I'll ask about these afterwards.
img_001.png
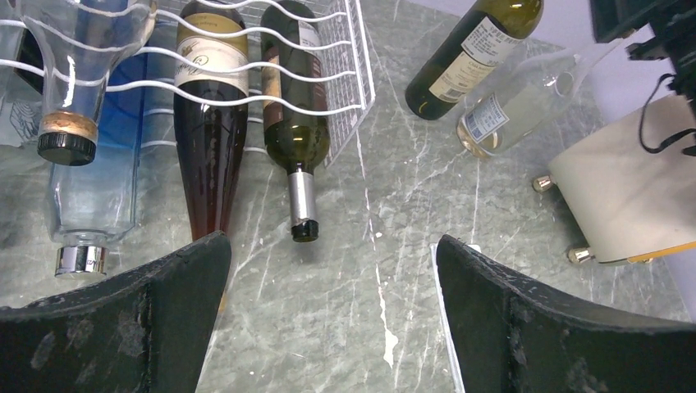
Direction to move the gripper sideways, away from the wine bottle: left.
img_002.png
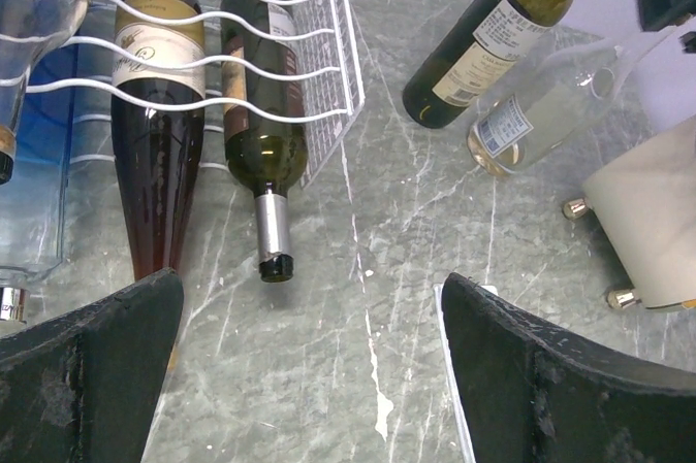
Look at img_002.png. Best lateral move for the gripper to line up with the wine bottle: right.
